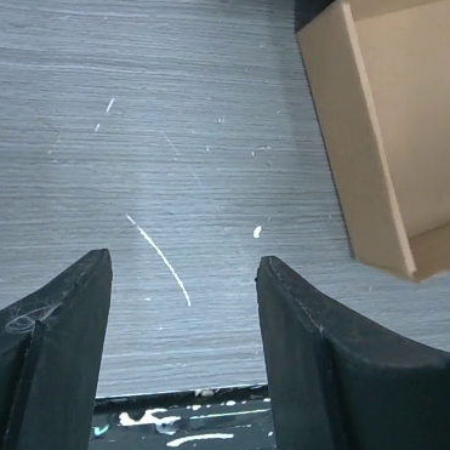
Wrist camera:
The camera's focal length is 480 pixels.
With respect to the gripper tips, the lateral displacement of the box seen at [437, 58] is 21 cm right.
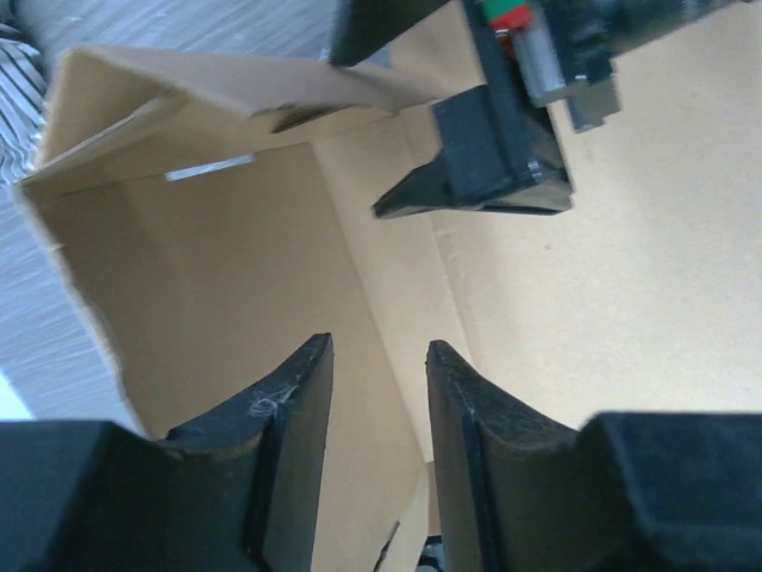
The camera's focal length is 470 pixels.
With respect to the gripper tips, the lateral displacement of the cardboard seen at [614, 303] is 15 cm right.
